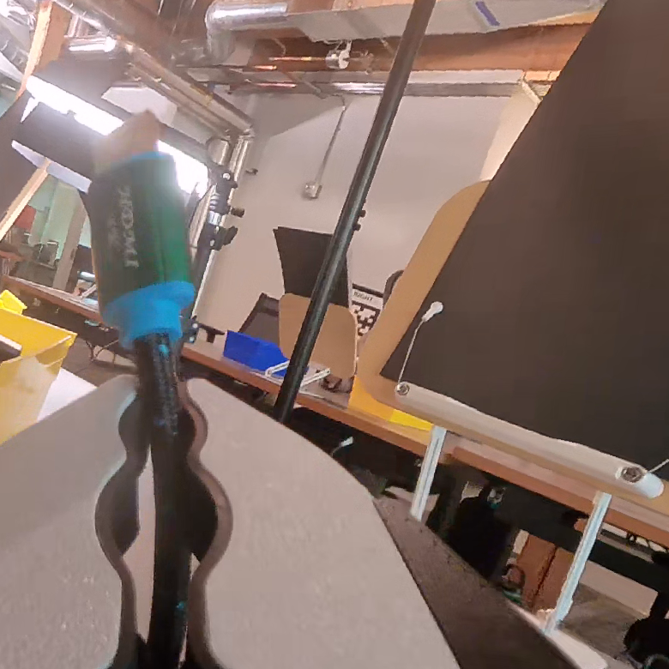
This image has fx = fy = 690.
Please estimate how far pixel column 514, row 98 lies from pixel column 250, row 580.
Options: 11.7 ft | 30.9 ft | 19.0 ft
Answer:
19.0 ft
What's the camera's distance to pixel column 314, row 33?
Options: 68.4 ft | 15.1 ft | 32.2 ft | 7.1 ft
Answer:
15.1 ft
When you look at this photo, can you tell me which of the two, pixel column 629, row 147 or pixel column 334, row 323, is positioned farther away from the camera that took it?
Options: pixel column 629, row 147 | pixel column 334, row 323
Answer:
pixel column 334, row 323
